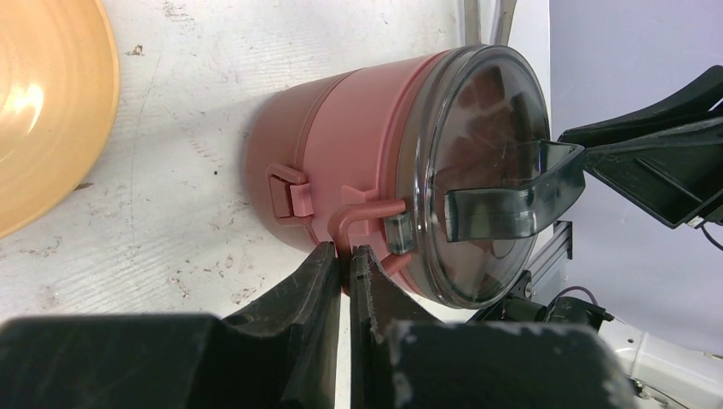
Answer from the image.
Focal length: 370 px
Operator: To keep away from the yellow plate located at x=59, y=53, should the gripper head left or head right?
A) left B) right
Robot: B
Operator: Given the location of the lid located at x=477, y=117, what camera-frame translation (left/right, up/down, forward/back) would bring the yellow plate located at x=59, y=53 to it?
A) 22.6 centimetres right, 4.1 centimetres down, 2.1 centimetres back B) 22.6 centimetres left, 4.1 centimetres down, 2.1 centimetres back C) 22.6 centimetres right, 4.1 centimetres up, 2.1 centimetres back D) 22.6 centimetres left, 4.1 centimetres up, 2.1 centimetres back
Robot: A
